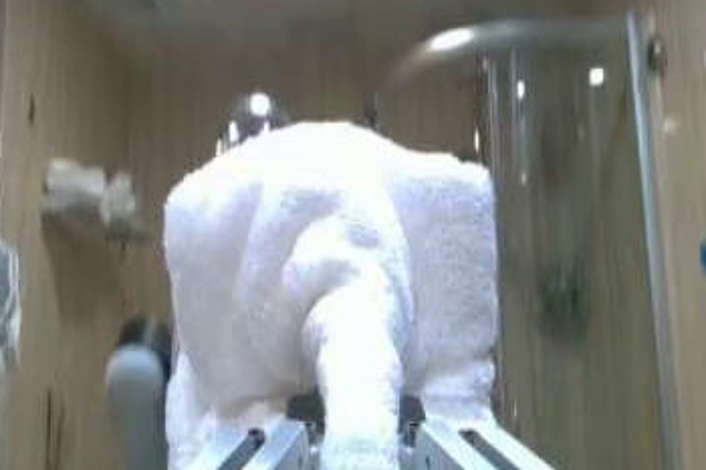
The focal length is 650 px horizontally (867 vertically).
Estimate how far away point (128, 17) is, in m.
2.644
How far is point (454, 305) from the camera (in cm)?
24.0
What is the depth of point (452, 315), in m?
0.239
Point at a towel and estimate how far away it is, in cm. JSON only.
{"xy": [333, 251], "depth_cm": 20.9}
